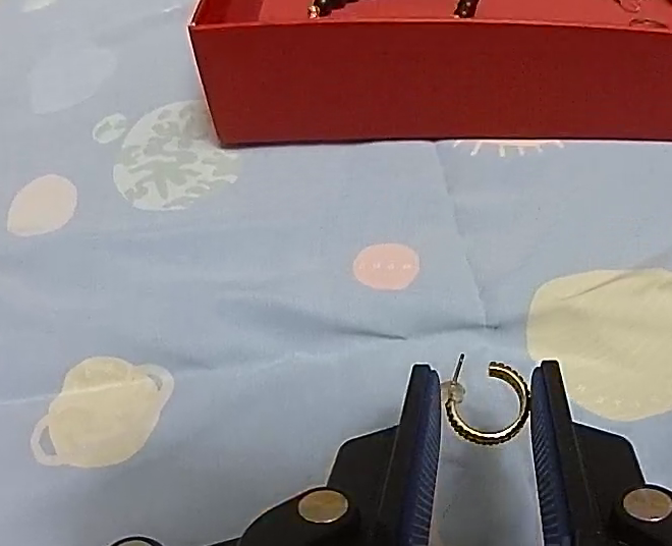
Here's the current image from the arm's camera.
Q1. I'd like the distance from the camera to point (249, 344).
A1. 17.1 cm

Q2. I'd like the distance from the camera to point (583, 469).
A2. 8.5 cm

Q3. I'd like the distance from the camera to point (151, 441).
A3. 15.9 cm

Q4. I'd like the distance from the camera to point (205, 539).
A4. 14.4 cm

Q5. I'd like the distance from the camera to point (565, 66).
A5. 17.3 cm

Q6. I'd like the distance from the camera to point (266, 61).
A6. 17.9 cm

